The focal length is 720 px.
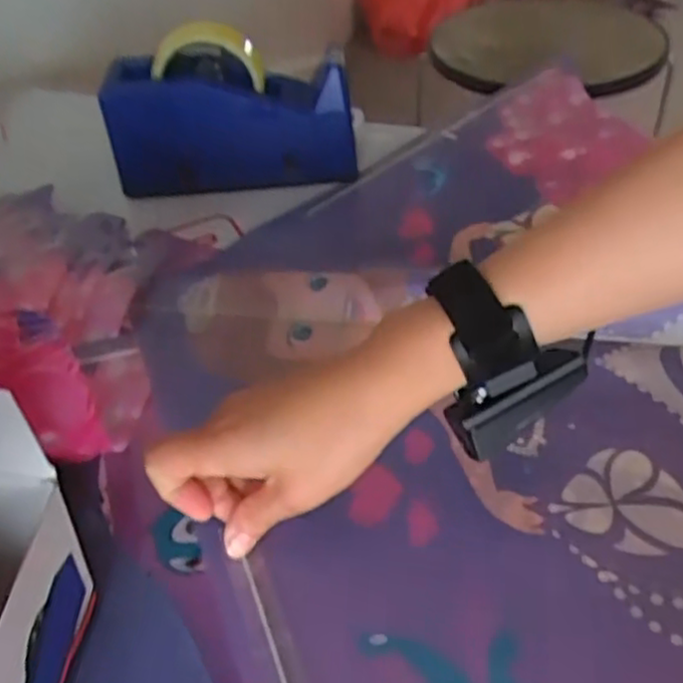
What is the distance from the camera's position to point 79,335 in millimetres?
494

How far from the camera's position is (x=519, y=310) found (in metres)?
0.32

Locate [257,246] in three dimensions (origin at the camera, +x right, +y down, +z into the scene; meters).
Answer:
(-0.066, -0.075, 0.571)

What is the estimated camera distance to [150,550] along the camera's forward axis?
38.3 centimetres

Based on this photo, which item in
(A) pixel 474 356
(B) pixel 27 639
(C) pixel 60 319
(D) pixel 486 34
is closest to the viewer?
(B) pixel 27 639

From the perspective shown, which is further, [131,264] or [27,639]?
[131,264]

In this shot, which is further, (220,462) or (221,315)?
(221,315)

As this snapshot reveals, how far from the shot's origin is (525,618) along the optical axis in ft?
1.11

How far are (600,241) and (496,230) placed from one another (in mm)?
252

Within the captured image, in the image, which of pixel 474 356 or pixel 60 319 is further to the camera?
pixel 60 319

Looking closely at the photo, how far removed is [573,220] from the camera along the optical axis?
315 millimetres

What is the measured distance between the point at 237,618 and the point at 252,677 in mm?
30

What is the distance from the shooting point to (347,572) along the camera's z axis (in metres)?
0.36

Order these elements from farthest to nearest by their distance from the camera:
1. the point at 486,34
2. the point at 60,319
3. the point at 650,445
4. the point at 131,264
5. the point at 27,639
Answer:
1. the point at 486,34
2. the point at 131,264
3. the point at 60,319
4. the point at 650,445
5. the point at 27,639

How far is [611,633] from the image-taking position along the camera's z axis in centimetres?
33.0

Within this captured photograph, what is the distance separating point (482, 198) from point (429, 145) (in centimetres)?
10.4

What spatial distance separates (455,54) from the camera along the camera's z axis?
37.46 inches

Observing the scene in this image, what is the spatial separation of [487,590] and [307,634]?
8.9 centimetres

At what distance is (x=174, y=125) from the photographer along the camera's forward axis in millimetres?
592

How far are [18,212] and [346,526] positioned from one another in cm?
38.7

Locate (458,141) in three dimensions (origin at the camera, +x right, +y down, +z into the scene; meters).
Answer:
(0.107, -0.183, 0.663)

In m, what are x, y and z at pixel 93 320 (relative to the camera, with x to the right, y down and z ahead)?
(-0.172, -0.014, 0.502)
